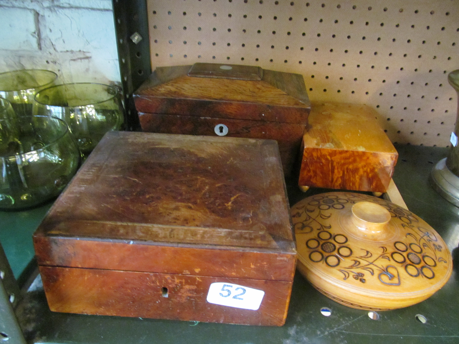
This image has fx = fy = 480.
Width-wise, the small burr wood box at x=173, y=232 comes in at 0.253 metres.
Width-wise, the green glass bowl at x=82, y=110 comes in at 0.134 metres.
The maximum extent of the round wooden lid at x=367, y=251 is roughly 0.172 metres.
